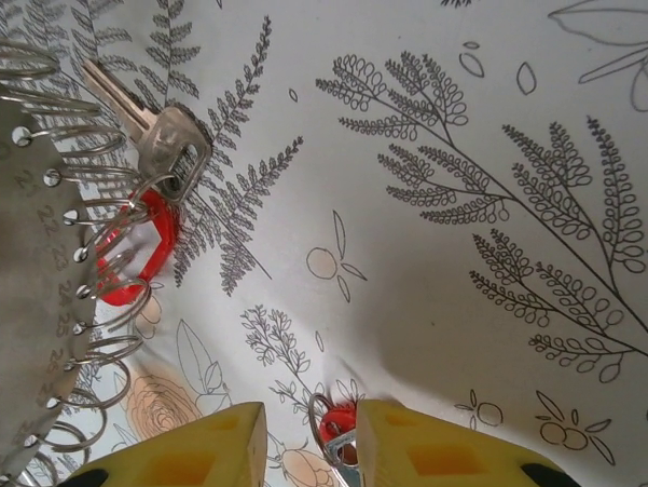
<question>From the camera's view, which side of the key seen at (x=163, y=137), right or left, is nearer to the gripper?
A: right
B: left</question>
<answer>A</answer>
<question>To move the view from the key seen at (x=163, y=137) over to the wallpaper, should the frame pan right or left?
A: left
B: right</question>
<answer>B</answer>
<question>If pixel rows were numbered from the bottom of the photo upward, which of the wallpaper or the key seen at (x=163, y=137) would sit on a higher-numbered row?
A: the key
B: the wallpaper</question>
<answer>A</answer>
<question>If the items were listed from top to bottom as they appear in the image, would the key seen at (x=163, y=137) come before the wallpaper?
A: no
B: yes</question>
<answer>B</answer>
